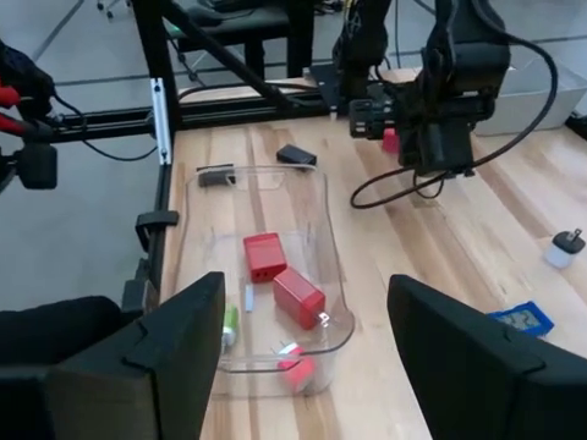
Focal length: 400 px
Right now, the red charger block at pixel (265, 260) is 37.9 cm from the gripper tips.
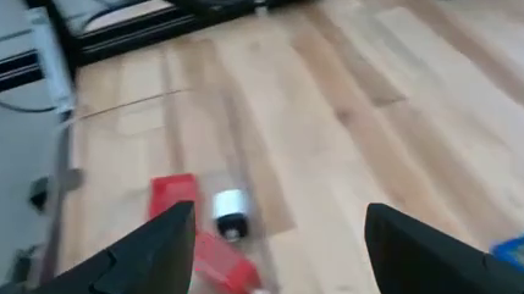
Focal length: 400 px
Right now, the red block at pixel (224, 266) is 20.0 cm from the gripper tips.
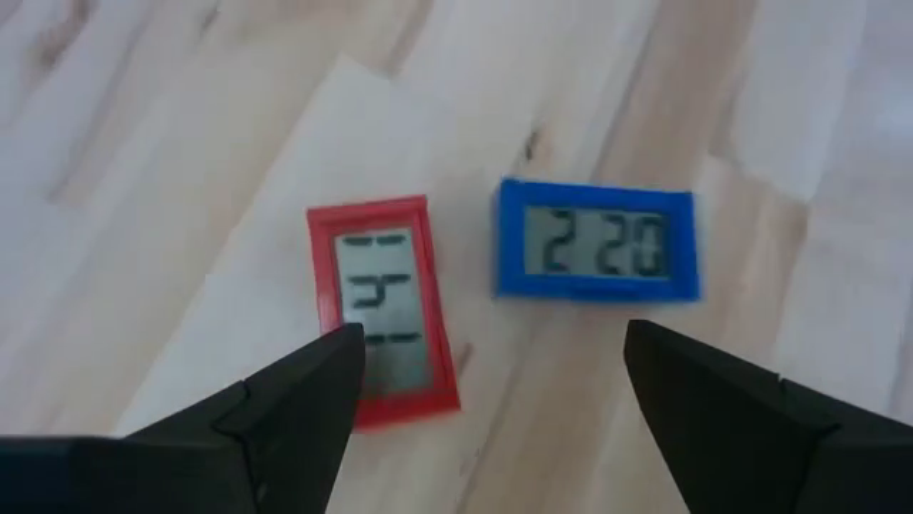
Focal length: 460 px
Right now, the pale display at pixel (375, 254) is 4.9 cm from the gripper tips.
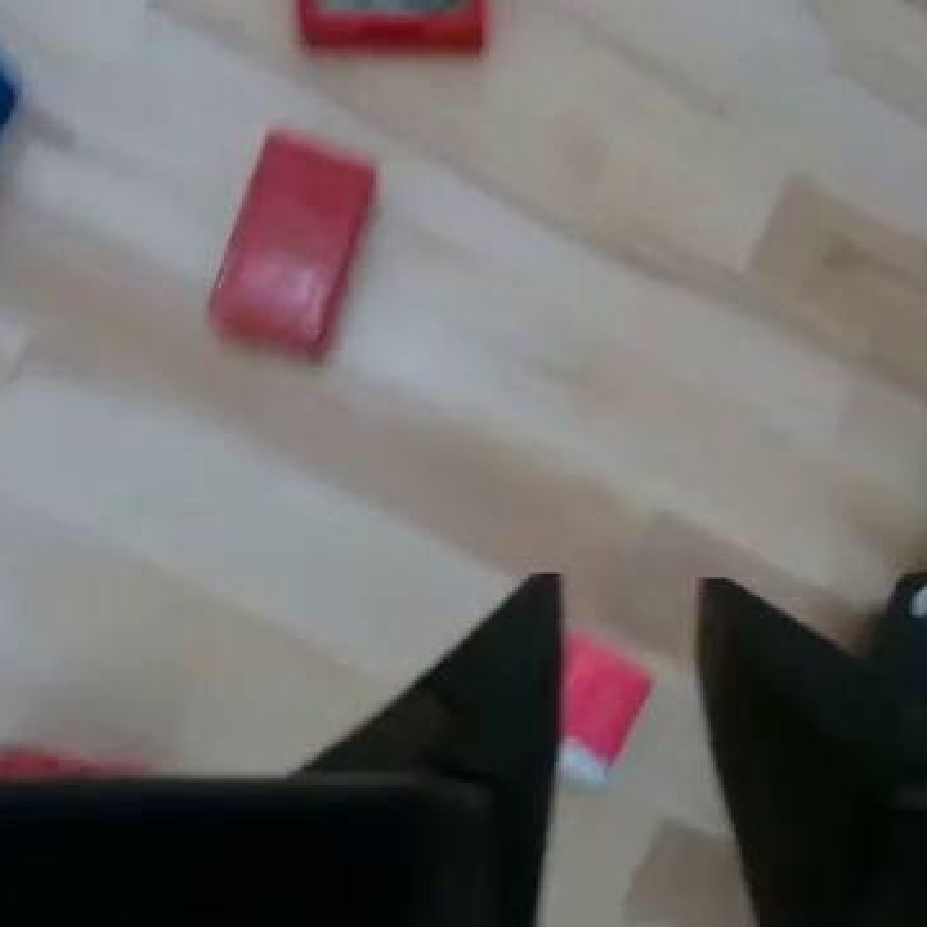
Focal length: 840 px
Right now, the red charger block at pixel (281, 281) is 18.5 cm from the gripper tips.
